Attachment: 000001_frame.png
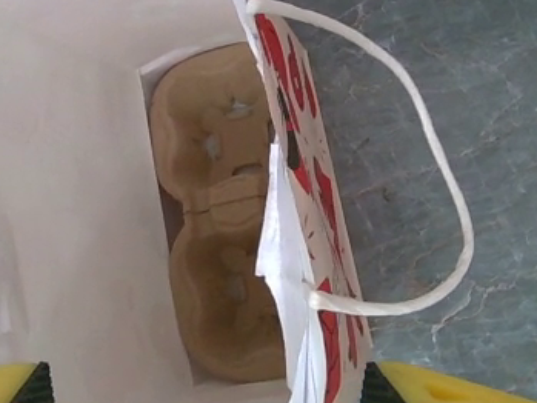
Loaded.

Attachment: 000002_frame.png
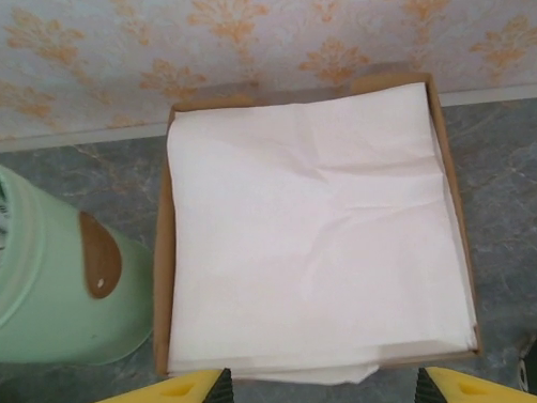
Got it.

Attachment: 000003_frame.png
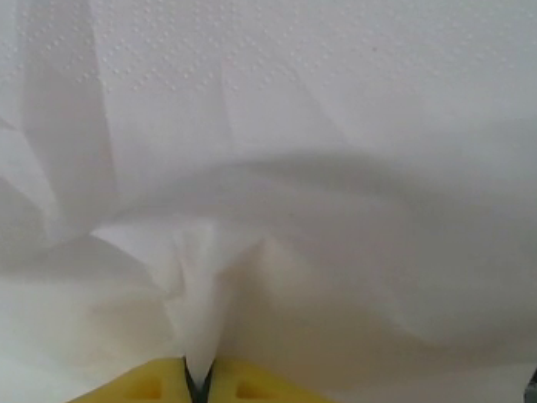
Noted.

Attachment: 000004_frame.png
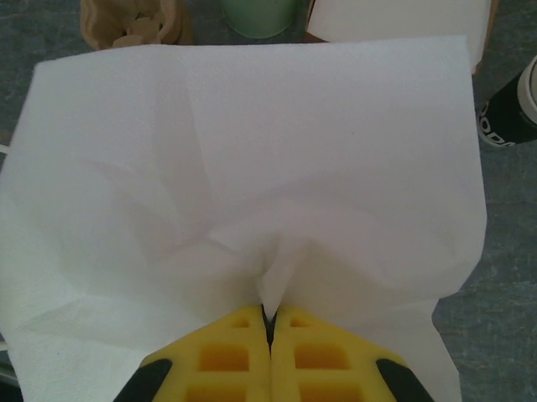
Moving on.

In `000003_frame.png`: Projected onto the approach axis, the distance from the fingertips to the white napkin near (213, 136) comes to 3 cm.
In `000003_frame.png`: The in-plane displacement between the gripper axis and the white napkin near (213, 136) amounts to 0 cm to the right and 3 cm up.
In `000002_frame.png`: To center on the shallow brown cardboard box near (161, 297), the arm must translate left.
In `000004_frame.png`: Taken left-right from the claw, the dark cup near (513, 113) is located 25 cm to the right.
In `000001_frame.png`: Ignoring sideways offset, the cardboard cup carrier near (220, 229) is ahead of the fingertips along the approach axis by 27 cm.
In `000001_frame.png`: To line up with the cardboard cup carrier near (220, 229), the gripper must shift right.
